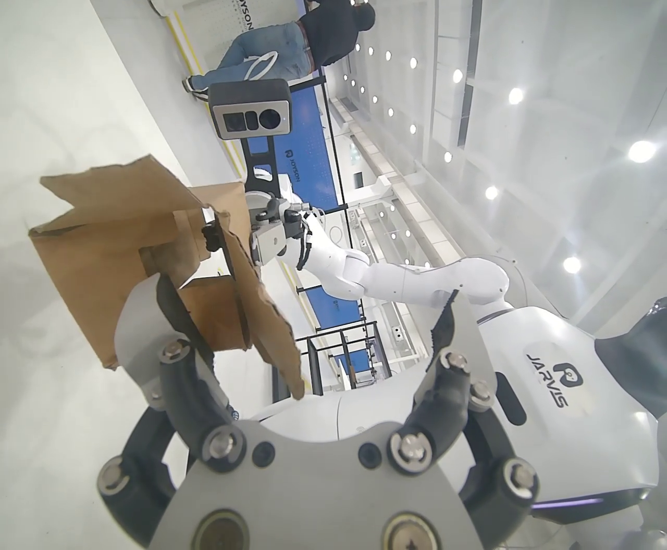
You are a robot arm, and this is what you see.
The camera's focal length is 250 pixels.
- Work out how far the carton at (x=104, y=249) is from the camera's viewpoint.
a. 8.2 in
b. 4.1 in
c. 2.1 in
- b.
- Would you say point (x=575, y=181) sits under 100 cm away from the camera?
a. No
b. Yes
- a.
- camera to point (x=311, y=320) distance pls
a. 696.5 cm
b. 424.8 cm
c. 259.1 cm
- b.
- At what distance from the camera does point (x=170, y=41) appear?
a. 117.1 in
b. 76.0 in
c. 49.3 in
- b.
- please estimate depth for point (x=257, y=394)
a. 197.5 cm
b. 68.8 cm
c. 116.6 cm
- a.
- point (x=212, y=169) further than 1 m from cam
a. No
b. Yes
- b.
